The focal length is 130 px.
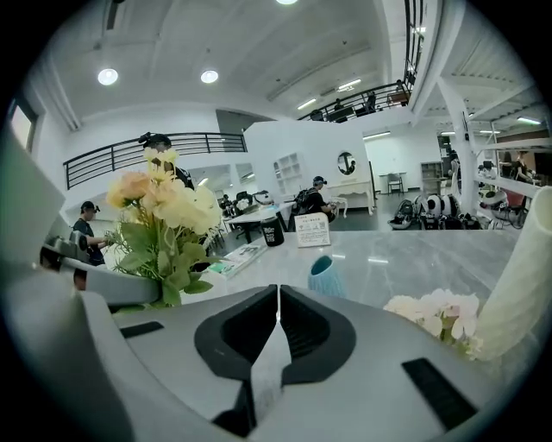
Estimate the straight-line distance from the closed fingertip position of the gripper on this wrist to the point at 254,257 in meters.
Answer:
0.388

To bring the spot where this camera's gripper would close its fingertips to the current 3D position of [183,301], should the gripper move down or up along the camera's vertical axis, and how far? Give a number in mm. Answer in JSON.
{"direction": "down", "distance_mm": 185}

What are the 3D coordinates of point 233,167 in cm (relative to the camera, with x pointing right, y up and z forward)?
(-166.1, 201.3, 435.8)

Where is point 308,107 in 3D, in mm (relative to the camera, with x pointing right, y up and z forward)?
(1622, 6433, 5787)

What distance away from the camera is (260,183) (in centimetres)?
463.2

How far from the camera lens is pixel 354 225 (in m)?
2.279

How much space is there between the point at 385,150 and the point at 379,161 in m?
0.480

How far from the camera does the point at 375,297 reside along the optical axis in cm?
19.6

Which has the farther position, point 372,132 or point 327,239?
point 372,132

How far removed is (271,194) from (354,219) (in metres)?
2.844

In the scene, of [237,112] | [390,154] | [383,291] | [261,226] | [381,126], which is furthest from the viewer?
[237,112]

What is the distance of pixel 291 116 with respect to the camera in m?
6.387

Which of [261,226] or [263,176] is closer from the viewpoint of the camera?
[261,226]

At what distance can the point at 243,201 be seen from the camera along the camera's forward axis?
1.702m

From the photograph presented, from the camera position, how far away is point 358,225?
221.8 cm

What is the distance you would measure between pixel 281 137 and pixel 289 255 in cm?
418.5

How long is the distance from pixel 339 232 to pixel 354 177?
301.2 cm

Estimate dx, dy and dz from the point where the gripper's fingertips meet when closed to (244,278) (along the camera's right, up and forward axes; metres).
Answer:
(-0.099, -0.117, 0.266)

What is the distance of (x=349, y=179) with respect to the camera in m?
2.895

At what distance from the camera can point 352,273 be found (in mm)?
281

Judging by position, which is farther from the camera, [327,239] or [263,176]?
[263,176]

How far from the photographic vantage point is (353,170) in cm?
278.9

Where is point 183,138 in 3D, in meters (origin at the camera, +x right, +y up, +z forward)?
(-3.122, 2.739, 3.235)

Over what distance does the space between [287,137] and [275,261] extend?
4.088 m

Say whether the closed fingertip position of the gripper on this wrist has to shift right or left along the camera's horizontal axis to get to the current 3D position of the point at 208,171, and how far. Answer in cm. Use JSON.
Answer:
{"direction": "left", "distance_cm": 252.6}

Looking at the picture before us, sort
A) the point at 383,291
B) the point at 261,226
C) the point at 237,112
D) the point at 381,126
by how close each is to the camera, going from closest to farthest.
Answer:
the point at 383,291
the point at 261,226
the point at 381,126
the point at 237,112

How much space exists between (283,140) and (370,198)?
294.7cm
